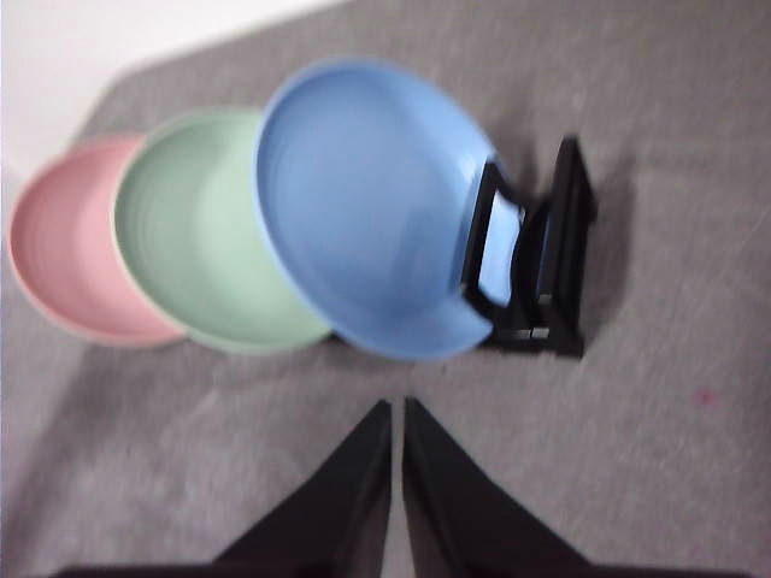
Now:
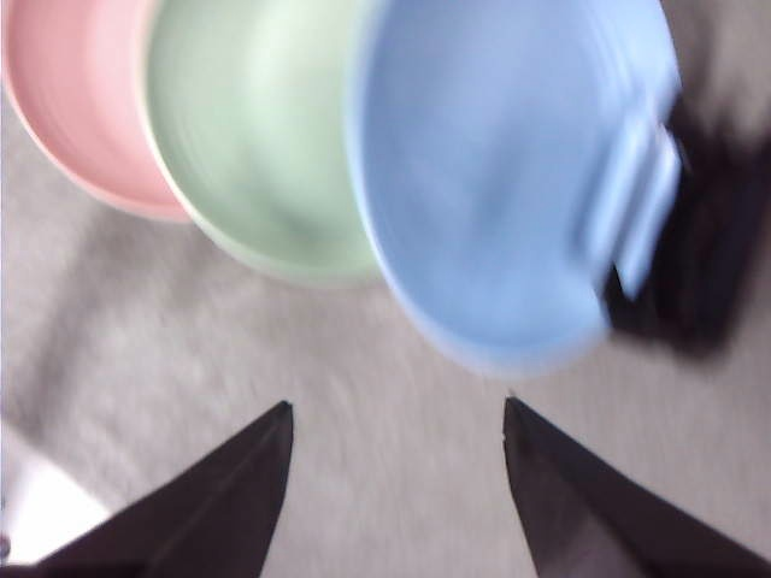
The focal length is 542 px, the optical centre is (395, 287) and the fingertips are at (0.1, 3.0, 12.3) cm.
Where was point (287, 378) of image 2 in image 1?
[241, 468]
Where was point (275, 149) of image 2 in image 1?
[224, 272]
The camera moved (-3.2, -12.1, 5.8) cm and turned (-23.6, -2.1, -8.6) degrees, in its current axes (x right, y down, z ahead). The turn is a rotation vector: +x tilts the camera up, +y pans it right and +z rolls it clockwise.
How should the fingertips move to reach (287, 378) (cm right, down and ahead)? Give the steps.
In image 1: (241, 468)
Lens distortion: small
Corrected for the turn = (241, 468) rotated by (23.6, 2.1, 8.6) degrees = (260, 216)
Parallax in y = 216 − 378 = -162 px
Pixels from centre = 216 − 287 = -71 px
Depth = (focal length × move down − pixels from centre × move ahead) / parallax = (542 × (-12.1) − (-71) × 5.8) / (-162) = (-6558.2 − (-411.8)) / (-162) = -6146.4 / (-162) = 37.9 cm
Right of the camera = (x − centre x) × depth / focal length = (287 − 395) × 37.9 / 542 = -7.6 cm
Down from the camera = (y − centre y) × depth / focal length = (378 − 287) × 37.9 / 542 = 6.4 cm
From the fingertips = (right, down, depth) − fingertips = (-7.6, 6.4, 37.9) − (0.1, 3.0, 12.3) = (-7.7, 3.4, 25.6) cm
Would the fingertips close on that exact spot? no
